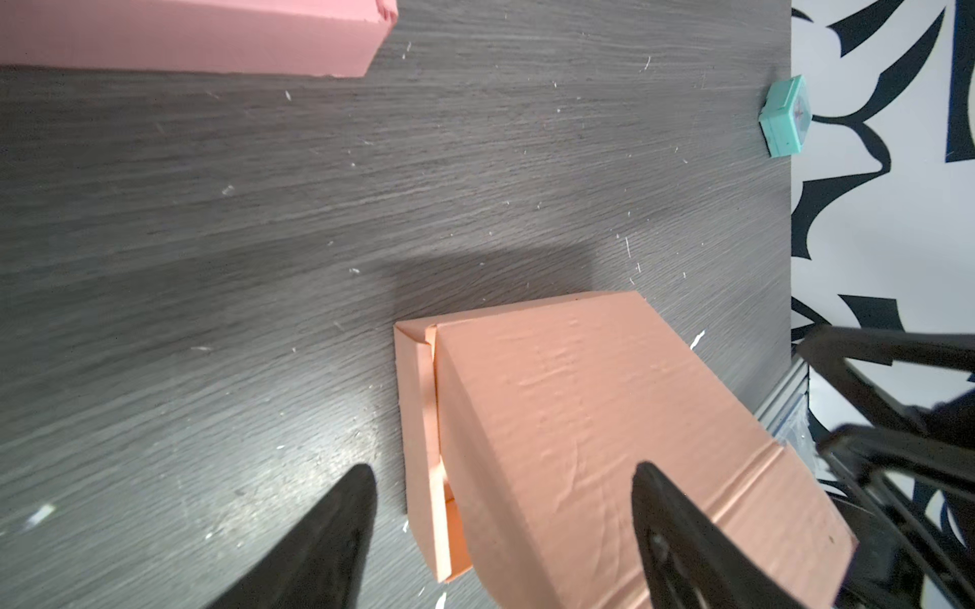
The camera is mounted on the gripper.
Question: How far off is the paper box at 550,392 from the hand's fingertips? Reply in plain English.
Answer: It's 4.9 centimetres.

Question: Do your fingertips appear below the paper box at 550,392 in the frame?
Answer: Yes.

